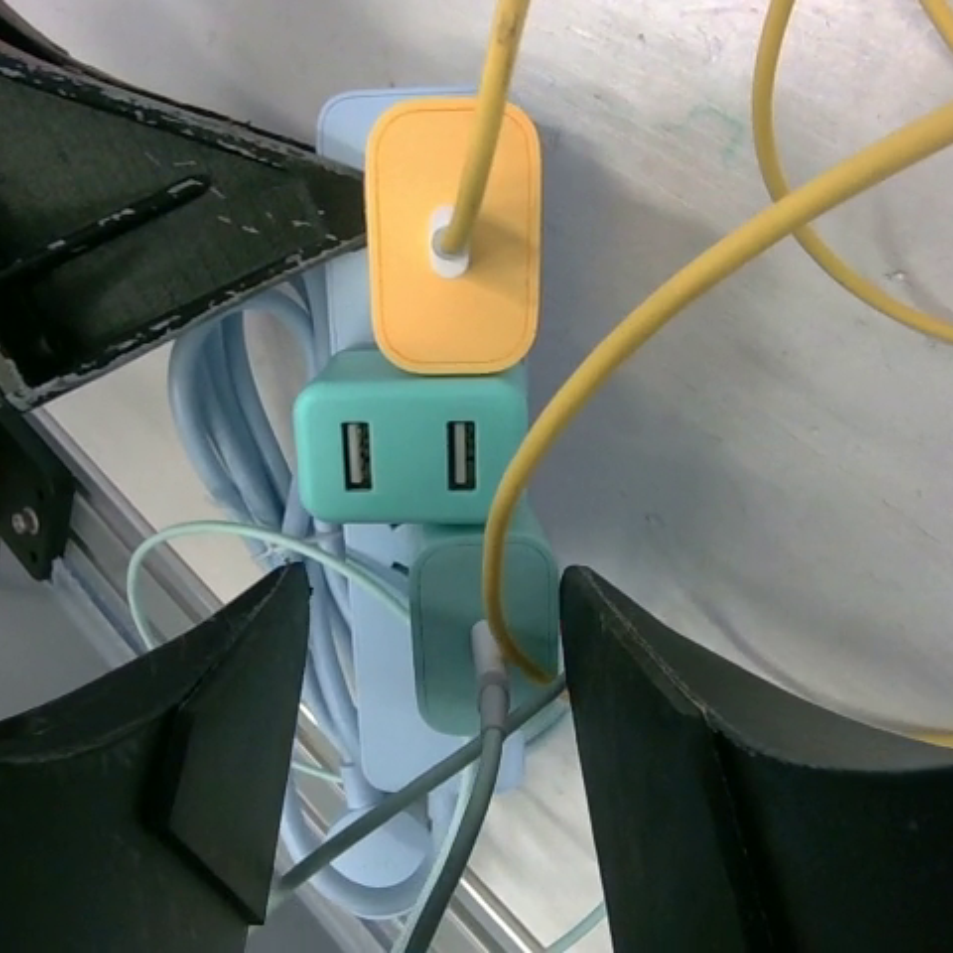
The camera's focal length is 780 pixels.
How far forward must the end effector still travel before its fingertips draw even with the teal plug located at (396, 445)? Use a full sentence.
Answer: The along-axis distance from the fingertips to the teal plug located at (396, 445) works out to 9 millimetres.
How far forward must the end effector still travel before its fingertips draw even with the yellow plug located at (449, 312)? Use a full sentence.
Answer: The along-axis distance from the fingertips to the yellow plug located at (449, 312) works out to 22 millimetres.
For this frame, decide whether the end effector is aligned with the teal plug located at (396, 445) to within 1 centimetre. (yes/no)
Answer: No.
